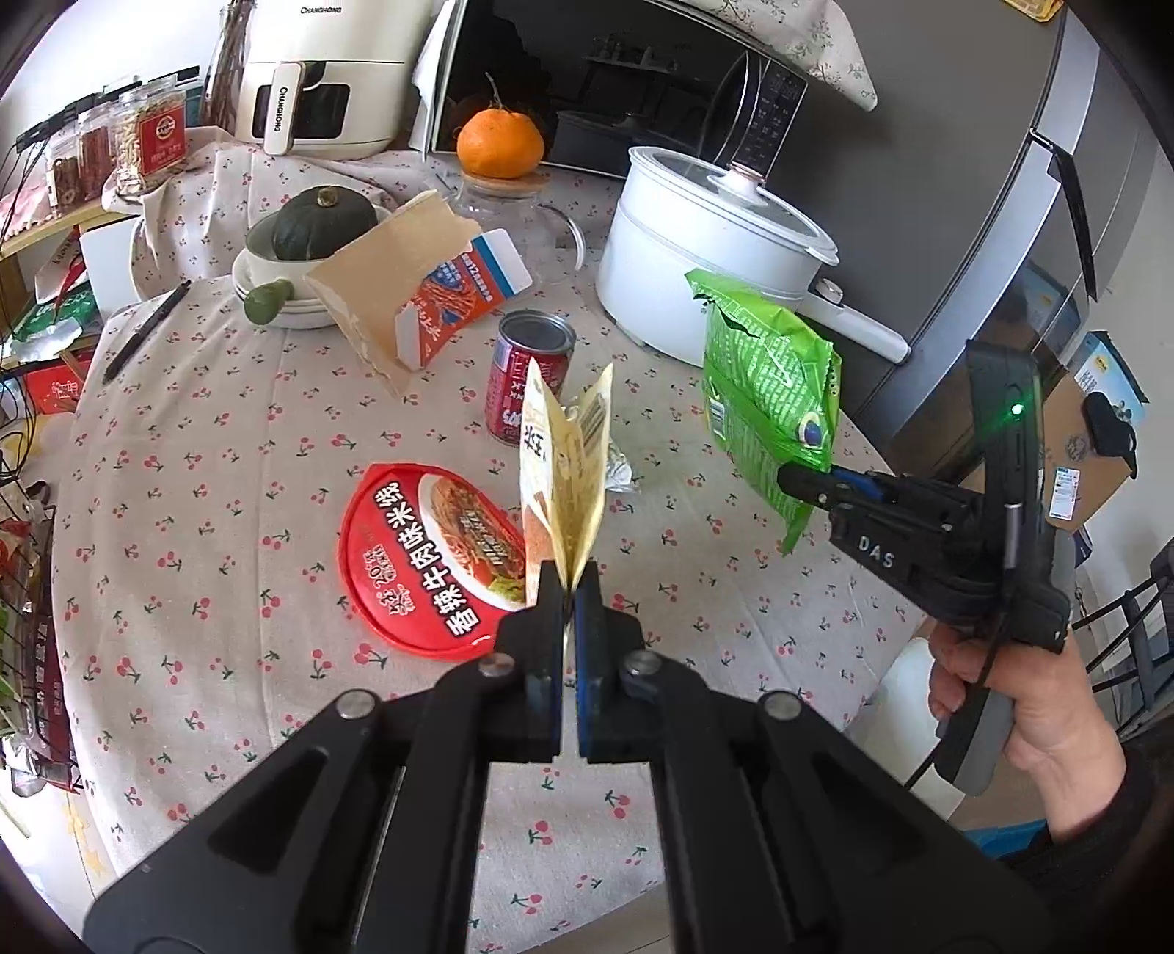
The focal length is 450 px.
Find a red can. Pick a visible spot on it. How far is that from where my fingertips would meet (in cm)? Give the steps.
Where the fingertips would meet: at (567, 579), depth ≈ 13.1 cm
Red can: at (527, 332), depth ≈ 28.0 cm
Ahead = object depth − fingertip depth = 28.0 − 13.1 = 14.9 cm
Right of the fingertips ≈ -2.5 cm
Down from the fingertips ≈ -11.7 cm
Total distance = √(ahead² + right² + down²) = √(14.9² + (-2.5)² + (-11.7)²) = 19.1 cm
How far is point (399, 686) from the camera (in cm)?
19.9
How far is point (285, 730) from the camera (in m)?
0.159
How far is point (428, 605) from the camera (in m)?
0.208
